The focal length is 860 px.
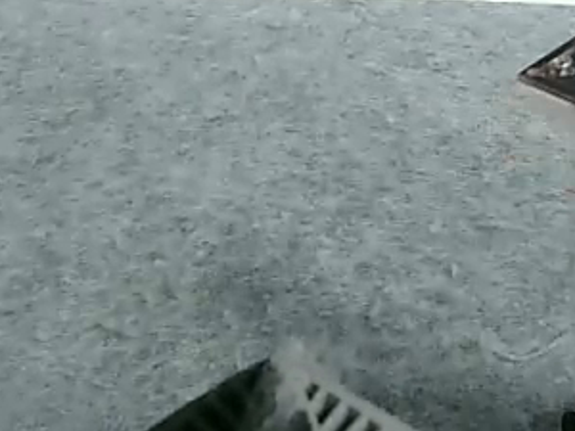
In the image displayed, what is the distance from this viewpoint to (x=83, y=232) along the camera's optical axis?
1.015 ft

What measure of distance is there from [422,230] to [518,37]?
15.6 centimetres

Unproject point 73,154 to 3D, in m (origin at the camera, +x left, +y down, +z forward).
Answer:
(0.084, -0.024, 0.347)

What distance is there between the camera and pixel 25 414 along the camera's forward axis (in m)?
0.248

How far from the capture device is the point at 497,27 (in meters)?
0.423

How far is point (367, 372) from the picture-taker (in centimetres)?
25.6

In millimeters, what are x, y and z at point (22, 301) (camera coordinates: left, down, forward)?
(85, 28, 283)

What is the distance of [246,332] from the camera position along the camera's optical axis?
0.269 metres

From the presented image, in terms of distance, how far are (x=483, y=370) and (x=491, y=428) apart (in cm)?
2.1

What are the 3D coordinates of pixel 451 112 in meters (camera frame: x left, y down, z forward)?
(-0.070, -0.044, 0.365)

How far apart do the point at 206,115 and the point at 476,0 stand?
16.7cm

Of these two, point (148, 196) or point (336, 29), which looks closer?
point (148, 196)

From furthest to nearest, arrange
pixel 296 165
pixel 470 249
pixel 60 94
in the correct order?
pixel 60 94 > pixel 296 165 > pixel 470 249

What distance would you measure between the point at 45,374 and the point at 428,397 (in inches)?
4.47

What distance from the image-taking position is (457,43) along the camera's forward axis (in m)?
0.411

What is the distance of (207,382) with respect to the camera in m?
0.253

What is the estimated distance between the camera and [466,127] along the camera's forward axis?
35.6 cm

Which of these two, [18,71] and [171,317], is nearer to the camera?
[171,317]

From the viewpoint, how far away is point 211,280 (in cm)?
28.8

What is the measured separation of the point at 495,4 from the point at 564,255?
19.0 centimetres

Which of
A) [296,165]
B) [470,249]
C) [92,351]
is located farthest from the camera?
[296,165]

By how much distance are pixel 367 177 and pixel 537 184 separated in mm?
65

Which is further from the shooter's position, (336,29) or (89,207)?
(336,29)
